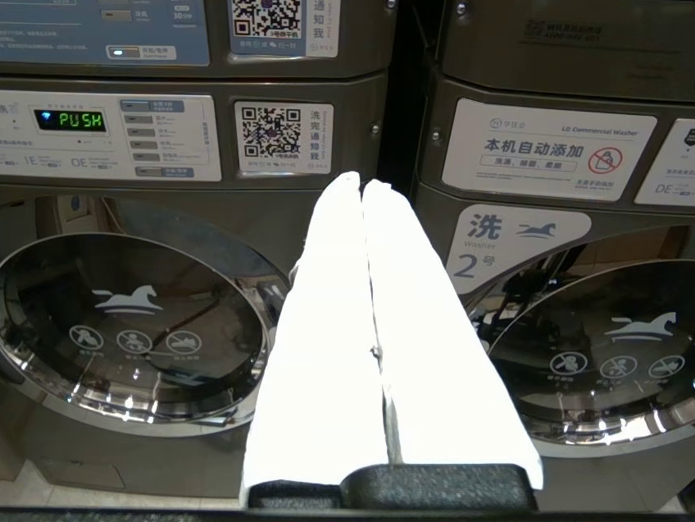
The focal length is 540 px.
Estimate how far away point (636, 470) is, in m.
0.981
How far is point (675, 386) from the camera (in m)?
0.833
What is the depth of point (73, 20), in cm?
48.2
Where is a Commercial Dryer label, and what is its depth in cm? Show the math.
Location: (531, 151)
Edge pixels: (449, 142), (637, 160)
Apparent size = √((637 - 449)² + (160 - 142)²) = 189 px
Actual size ≈ 19.4 cm
Depth = focal length · actual size / apparent size = 540 · 19.4 / 189 = 55.4 cm
